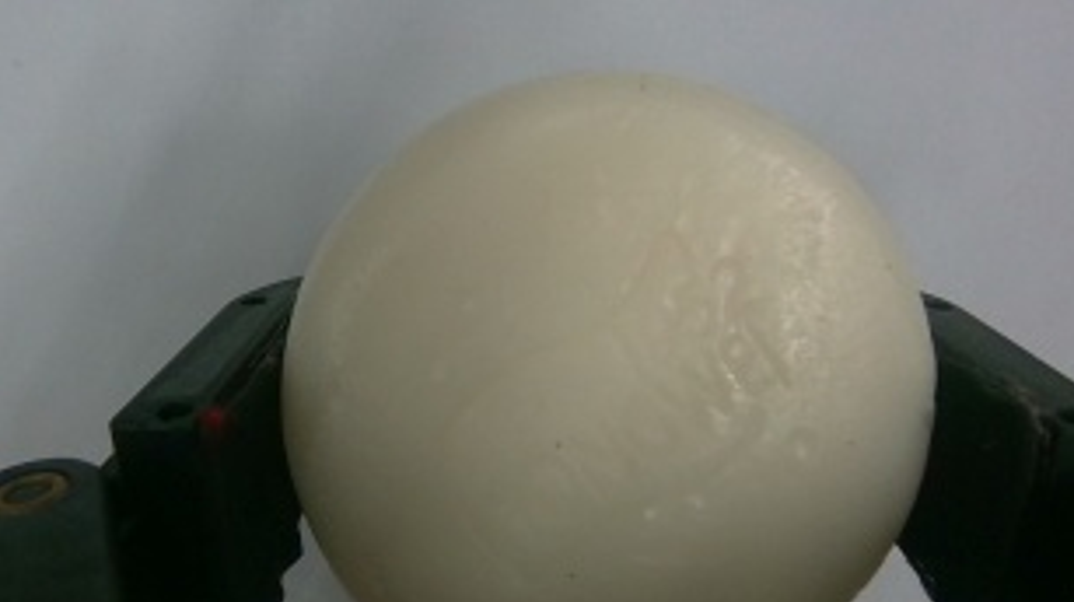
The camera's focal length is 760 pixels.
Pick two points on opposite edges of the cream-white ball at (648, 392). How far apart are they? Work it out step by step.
Actual size: about 6.4 cm
Endpoints: (285, 392), (932, 392)
Size in pixels = 932 - 285 = 647 px
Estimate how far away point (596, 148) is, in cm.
7.0
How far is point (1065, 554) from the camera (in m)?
0.068
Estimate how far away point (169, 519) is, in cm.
6.9
